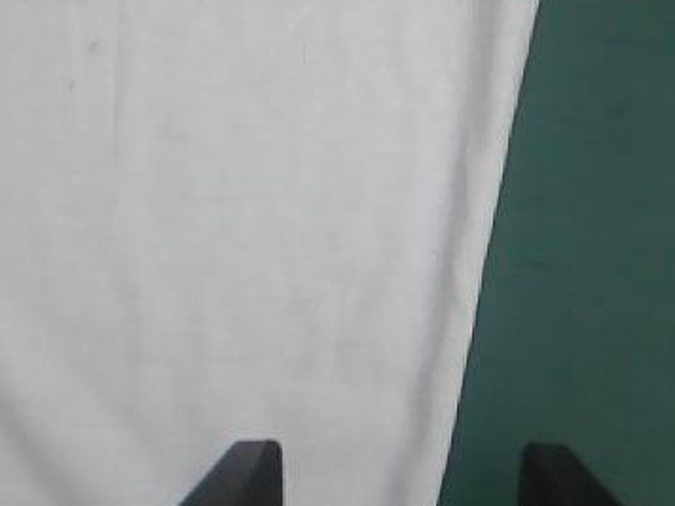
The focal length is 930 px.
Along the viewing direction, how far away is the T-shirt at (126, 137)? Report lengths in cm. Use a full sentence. Relative to the camera, the T-shirt at (126, 137) sits at a depth of 31.6 cm.
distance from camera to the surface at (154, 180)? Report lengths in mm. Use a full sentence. From the viewpoint of this photo, the surface at (154, 180) is 311 mm away.
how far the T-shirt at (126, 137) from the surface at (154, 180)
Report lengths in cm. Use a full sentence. The vector from the T-shirt at (126, 137) to the surface at (154, 180) has a length of 1.9 cm.
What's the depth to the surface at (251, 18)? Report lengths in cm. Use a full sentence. The camera sees the surface at (251, 18) at a depth of 32.1 cm.
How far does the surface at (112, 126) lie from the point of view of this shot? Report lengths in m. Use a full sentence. The estimated depth of the surface at (112, 126) from the camera is 0.318 m.
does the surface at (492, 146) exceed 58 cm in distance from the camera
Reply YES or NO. NO
